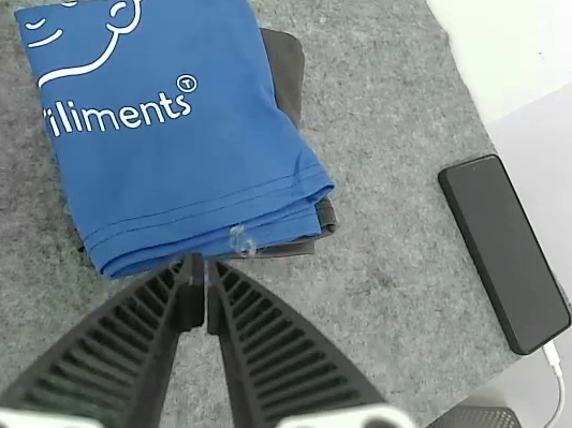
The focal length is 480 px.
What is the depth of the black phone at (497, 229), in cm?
40.0
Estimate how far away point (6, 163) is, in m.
0.270
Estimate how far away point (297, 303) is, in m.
0.325
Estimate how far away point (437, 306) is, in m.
0.377
